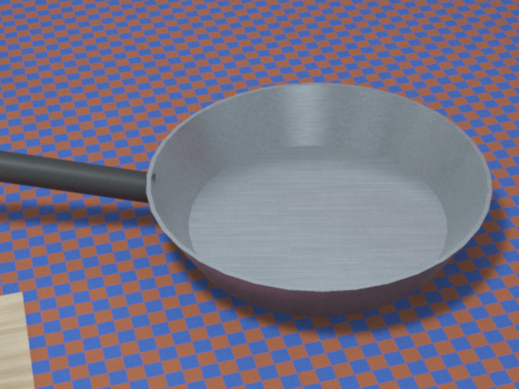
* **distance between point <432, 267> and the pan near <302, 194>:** 154 millimetres.
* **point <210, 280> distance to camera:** 753 millimetres.
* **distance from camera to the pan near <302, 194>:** 823 millimetres.
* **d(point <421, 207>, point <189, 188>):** 171 millimetres.
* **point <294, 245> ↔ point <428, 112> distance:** 153 millimetres.
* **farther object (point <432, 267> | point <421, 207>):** Point <421, 207>.
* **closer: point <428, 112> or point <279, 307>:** Point <279, 307>.
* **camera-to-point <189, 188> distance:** 818 millimetres.
